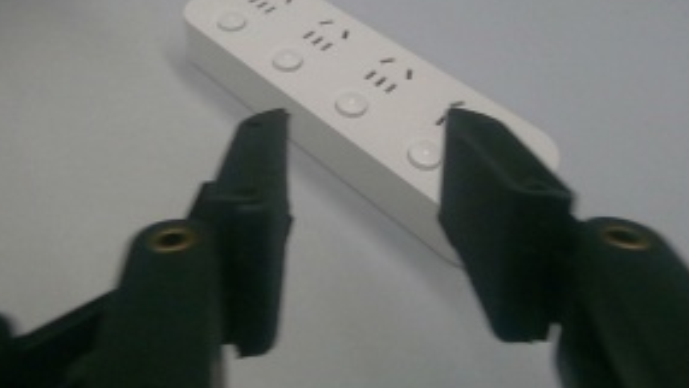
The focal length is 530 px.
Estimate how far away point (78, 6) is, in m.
0.33
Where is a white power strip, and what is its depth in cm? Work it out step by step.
Pixel: (290, 54)
Endpoints: (316, 156), (400, 47)
Size in the image = √((400 − 316)² + (156 − 47)²) = 138 px
True size ≈ 7.2 cm
Depth = focal length × true size / size in the image = 530 × 7.2 / 138 = 27.7 cm
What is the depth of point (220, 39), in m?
0.27
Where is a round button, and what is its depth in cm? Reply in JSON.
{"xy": [350, 102], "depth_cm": 24.4}
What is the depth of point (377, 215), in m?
0.24
